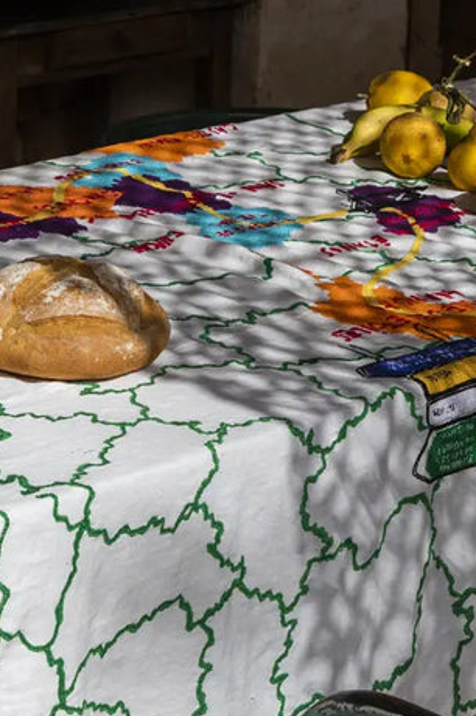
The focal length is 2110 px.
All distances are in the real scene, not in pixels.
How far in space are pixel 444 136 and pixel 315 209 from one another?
0.22 meters

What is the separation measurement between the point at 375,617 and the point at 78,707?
360 millimetres

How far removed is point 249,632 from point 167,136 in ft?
3.93

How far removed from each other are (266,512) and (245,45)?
2.99m

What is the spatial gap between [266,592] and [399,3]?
132 inches

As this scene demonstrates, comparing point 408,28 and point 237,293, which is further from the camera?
point 408,28

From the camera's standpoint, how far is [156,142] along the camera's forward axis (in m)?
2.90

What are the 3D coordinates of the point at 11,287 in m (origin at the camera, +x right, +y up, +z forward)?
(-0.21, 0.07, 1.97)

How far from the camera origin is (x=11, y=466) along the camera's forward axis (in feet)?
5.70

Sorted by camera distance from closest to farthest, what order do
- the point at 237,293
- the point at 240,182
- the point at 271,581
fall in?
the point at 271,581 → the point at 237,293 → the point at 240,182

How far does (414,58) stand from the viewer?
18.8ft

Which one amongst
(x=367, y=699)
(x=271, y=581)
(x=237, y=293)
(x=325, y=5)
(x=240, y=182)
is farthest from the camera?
(x=325, y=5)

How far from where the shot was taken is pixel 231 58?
4.76 meters

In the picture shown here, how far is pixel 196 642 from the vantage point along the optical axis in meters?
1.83

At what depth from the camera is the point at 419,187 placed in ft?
8.76

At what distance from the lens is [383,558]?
1.97m

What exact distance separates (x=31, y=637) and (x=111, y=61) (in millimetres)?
2943

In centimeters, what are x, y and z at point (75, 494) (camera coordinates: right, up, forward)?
(-13, -11, 169)

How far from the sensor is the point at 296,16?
4.77 m

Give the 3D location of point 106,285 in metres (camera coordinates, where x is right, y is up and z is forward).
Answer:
(-0.12, 0.07, 1.98)

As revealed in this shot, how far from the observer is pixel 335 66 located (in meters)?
4.90

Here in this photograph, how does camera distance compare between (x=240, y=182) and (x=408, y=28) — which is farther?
(x=408, y=28)

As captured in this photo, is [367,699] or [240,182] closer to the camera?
[367,699]
